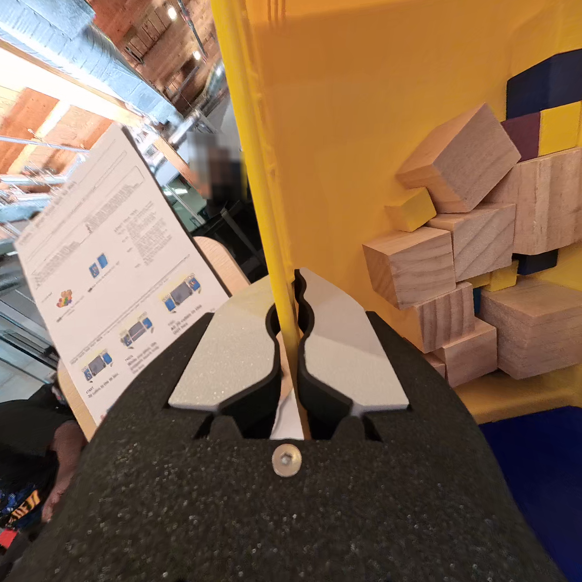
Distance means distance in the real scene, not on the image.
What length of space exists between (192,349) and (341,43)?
185 millimetres

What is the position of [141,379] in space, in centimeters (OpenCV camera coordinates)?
(-4.2, 2.5, 6.9)

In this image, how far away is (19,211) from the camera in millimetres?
3367

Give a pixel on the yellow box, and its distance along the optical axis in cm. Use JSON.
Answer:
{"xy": [330, 132], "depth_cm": 15.5}

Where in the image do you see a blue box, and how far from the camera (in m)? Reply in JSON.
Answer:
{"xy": [535, 472], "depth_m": 0.158}

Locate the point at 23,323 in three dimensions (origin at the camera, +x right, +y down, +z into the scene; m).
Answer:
(-5.328, 0.656, 4.869)

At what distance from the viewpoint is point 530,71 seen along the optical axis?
0.14m

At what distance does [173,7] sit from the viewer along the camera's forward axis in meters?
3.11

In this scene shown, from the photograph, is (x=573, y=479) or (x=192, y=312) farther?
(x=192, y=312)

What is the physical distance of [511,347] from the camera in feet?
0.53

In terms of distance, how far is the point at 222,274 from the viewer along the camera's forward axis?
308 mm

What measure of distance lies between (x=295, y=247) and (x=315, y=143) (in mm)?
67

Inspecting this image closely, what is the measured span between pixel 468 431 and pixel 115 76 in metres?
3.58

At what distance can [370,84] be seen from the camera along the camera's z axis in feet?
0.49

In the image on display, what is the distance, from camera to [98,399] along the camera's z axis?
353 mm

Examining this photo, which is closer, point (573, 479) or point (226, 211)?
point (573, 479)

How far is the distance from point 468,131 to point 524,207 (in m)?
0.06

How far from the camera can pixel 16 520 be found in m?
0.64

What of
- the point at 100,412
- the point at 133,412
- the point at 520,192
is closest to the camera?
the point at 133,412
